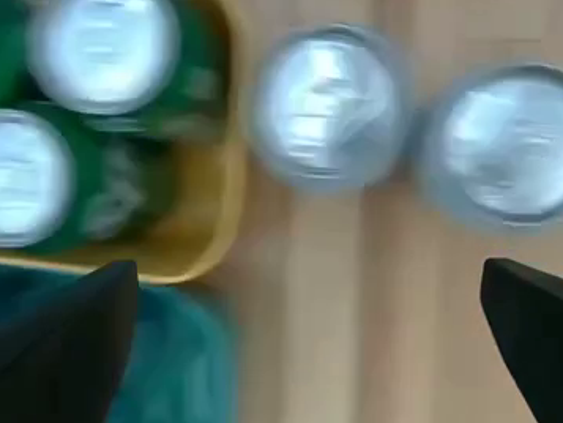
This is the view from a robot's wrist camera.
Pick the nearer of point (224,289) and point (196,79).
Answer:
Point (196,79)
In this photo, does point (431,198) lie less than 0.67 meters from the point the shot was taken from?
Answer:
Yes
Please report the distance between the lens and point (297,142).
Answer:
0.195 meters
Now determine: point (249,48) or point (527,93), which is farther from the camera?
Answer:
Point (249,48)
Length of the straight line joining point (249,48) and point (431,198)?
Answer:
0.144 meters
